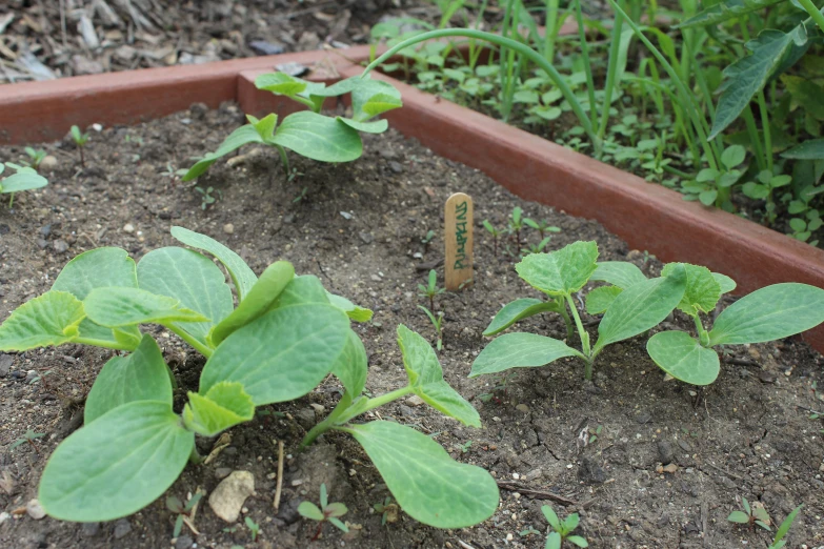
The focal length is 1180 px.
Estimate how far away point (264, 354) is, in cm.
57.9
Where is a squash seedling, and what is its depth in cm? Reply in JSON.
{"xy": [312, 123], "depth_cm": 82.6}
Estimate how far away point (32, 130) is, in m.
0.91
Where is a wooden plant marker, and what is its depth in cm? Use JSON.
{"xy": [458, 241], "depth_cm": 77.2}
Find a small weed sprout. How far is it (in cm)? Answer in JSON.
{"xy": [323, 512], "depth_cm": 59.1}
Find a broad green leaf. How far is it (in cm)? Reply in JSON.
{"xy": [116, 464], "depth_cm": 54.7}
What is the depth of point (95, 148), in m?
0.91
